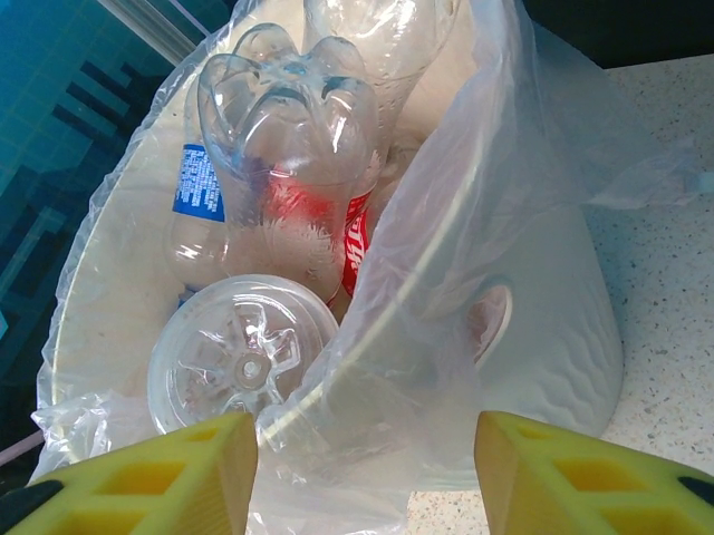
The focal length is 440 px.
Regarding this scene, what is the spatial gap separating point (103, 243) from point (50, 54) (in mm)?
586

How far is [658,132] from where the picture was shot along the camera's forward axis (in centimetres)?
39.0

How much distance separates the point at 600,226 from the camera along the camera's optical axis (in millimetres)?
385

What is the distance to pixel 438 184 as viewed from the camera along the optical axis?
0.10 metres

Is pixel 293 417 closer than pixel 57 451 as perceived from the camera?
Yes

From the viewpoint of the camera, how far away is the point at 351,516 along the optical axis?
0.14 meters

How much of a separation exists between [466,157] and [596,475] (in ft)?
0.22

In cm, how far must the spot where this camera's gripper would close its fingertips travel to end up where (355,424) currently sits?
1.5

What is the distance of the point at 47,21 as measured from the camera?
647 mm

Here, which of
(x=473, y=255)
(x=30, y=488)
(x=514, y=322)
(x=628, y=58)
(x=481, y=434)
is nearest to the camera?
(x=30, y=488)

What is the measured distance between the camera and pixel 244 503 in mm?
85

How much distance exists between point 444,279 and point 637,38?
1.505 ft

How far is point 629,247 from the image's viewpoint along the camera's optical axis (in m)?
0.36

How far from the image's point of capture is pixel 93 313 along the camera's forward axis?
24.0cm

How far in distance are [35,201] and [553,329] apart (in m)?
0.78

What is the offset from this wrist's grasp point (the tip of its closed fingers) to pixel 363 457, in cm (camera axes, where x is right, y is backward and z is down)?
(0.0, -2.3, 1.5)

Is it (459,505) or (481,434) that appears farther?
(459,505)

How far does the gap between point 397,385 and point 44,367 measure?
0.620 ft

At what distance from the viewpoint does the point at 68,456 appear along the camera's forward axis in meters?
0.17

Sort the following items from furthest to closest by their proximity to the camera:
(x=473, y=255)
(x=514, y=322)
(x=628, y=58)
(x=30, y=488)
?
(x=628, y=58) > (x=514, y=322) > (x=473, y=255) > (x=30, y=488)

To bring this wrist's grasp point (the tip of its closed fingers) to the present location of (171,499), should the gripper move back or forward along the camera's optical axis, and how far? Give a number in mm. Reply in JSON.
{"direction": "back", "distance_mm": 35}

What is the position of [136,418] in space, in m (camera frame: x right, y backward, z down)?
(-0.091, -0.178, 0.060)

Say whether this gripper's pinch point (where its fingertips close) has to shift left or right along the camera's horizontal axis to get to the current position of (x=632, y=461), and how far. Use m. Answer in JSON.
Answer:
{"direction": "right", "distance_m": 0.041}

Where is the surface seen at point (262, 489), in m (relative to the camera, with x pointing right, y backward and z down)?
(-0.026, -0.119, 0.060)

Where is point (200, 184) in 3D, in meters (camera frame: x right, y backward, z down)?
(-0.093, -0.256, -0.052)

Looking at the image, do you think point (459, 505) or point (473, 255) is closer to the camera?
point (473, 255)

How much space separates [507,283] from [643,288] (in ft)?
0.91
